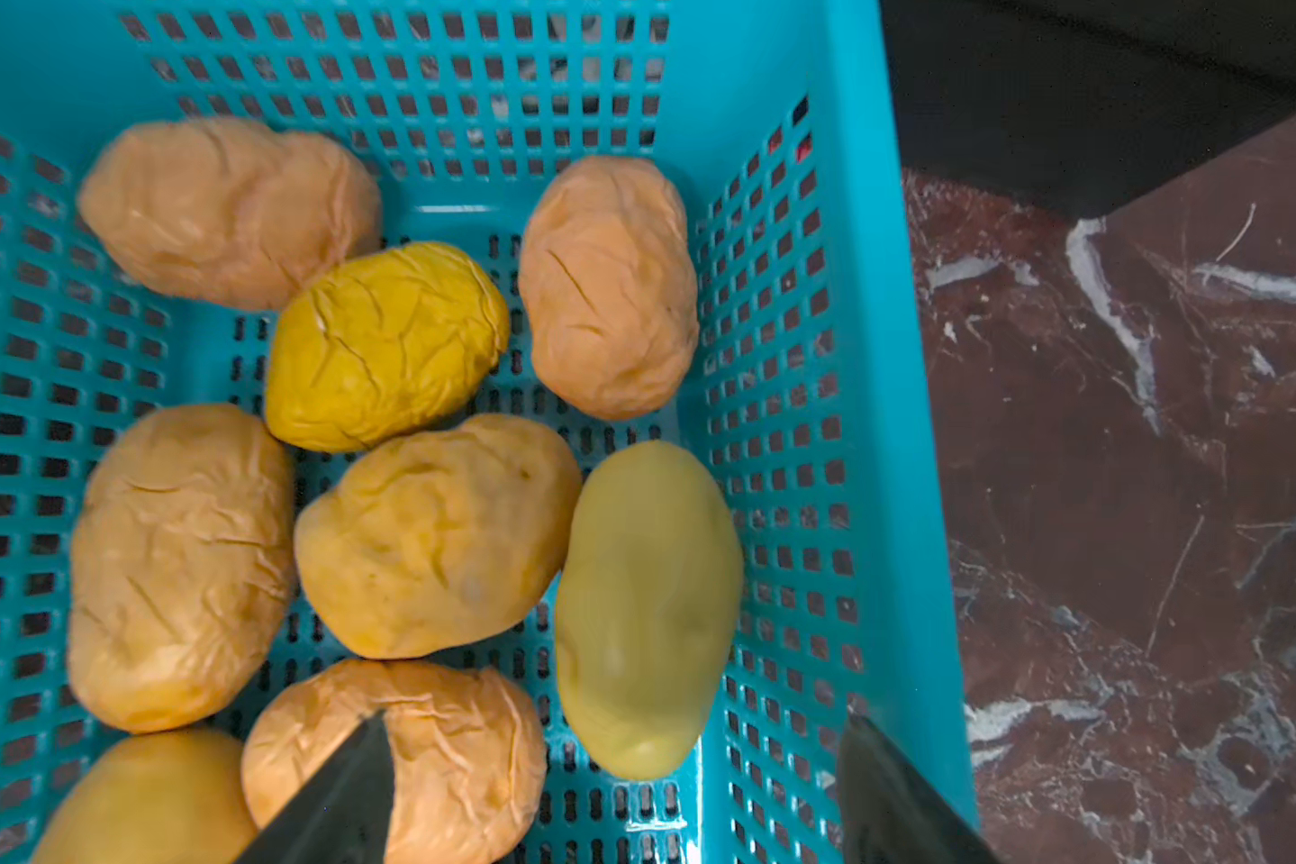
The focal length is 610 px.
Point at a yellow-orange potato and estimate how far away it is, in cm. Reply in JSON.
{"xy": [460, 719], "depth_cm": 17.6}
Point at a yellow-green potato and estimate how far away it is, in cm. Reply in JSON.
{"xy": [149, 832], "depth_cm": 15.7}
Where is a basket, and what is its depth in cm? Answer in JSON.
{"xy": [496, 24], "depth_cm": 18.8}
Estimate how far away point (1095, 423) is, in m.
0.254
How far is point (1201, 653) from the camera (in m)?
0.238
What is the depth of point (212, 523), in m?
0.176
